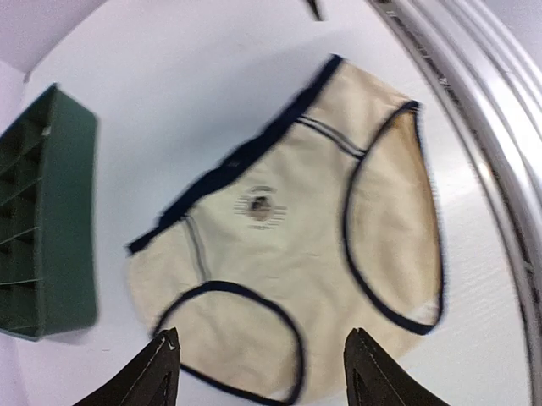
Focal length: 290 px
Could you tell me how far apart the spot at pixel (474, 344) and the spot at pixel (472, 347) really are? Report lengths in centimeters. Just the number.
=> 0.2
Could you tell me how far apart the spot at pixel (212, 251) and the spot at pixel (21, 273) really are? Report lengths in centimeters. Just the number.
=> 27.3
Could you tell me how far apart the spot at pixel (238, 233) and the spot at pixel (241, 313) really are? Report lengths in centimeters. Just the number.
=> 6.7
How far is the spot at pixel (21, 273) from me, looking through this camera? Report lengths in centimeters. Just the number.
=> 27.1
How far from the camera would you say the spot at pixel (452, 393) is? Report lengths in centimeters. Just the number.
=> 15.1
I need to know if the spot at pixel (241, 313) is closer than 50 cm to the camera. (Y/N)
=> Y
